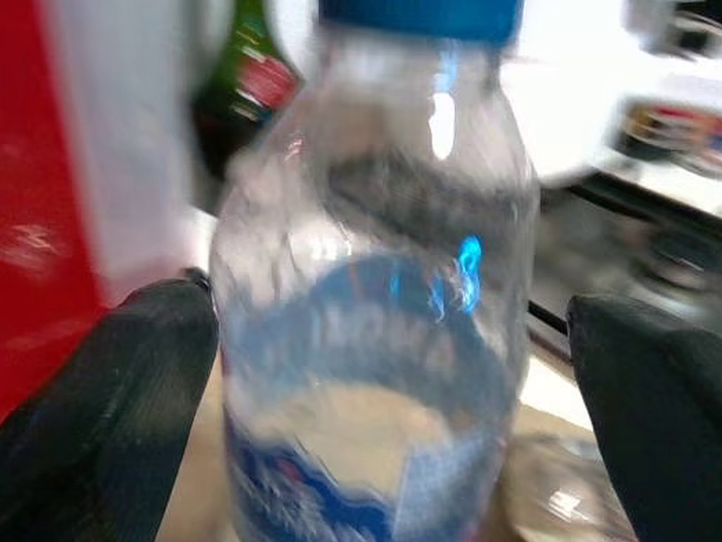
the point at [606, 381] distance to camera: 9.0 centimetres
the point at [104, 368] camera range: 6.6 centimetres
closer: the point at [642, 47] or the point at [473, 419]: the point at [473, 419]
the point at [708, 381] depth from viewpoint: 6.8 centimetres
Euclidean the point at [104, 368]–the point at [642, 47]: 43.4 centimetres
